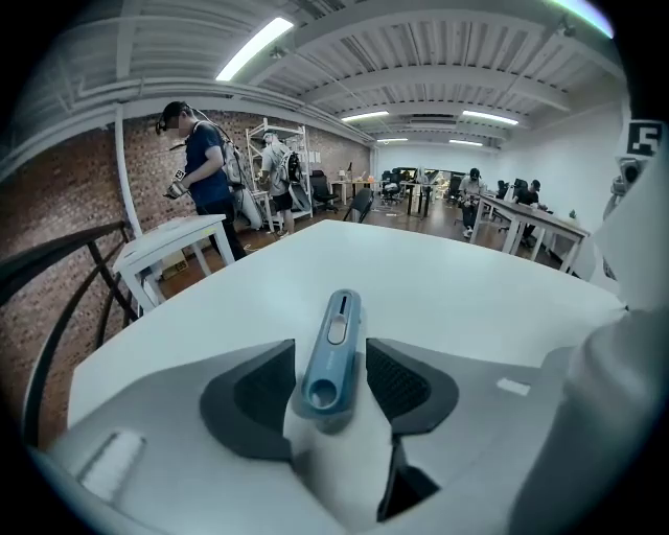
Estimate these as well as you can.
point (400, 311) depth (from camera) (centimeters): 14.2
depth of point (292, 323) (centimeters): 13.6
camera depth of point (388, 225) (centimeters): 293.3
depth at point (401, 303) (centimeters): 15.0
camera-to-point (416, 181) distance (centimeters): 300.4
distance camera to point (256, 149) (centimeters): 235.1
